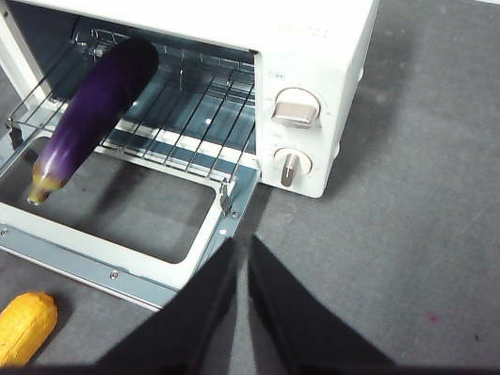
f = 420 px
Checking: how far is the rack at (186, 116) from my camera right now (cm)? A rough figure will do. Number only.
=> 52
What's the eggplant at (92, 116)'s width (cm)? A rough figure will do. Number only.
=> 5
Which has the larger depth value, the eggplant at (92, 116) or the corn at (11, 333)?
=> eggplant
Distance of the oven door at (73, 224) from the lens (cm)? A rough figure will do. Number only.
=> 45
